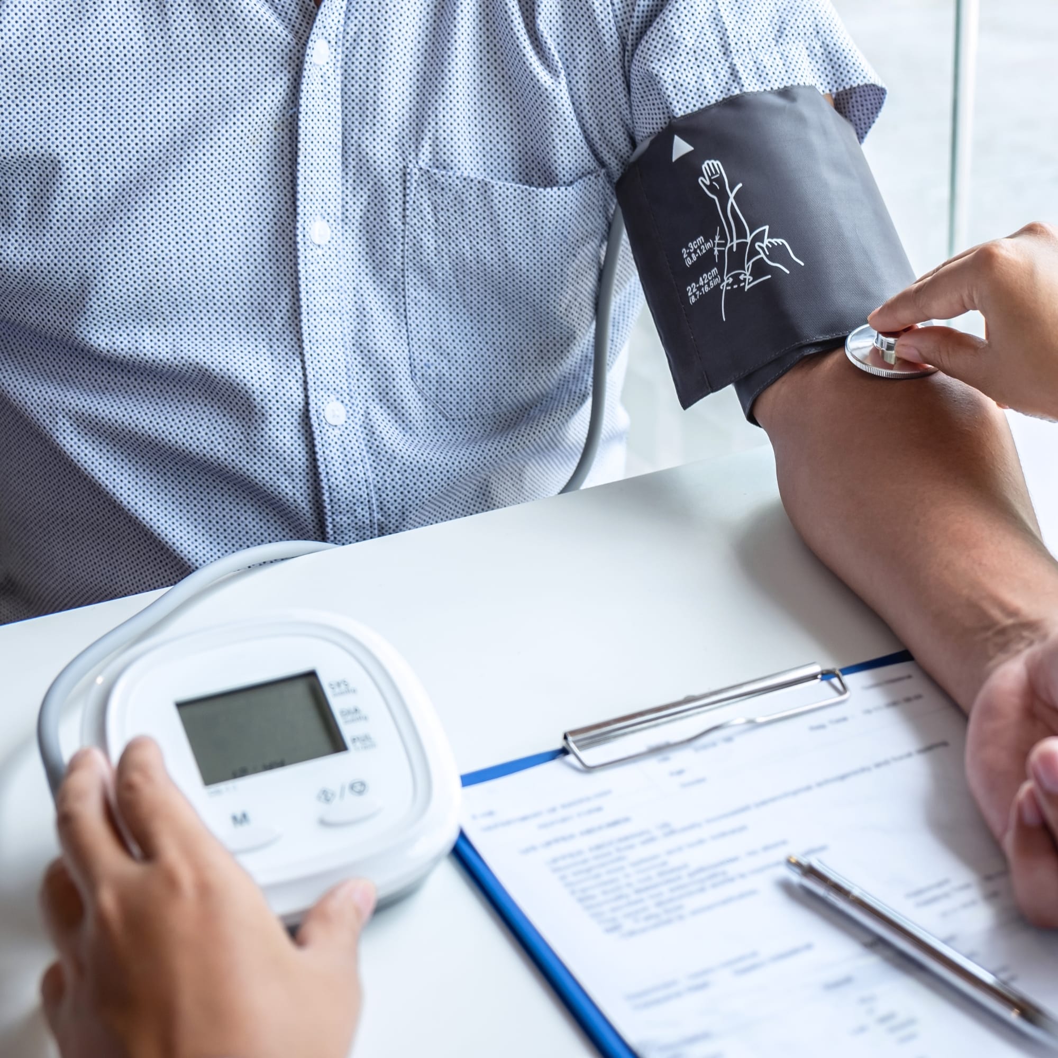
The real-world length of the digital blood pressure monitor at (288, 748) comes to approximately 14.1 cm.
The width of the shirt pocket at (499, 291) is 12.6 cm.
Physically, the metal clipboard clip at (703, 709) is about 10.6 cm in length.
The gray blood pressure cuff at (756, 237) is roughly 13.7 cm across.
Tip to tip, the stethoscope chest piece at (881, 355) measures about 4.1 cm.
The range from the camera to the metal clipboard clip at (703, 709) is 63.9 cm.
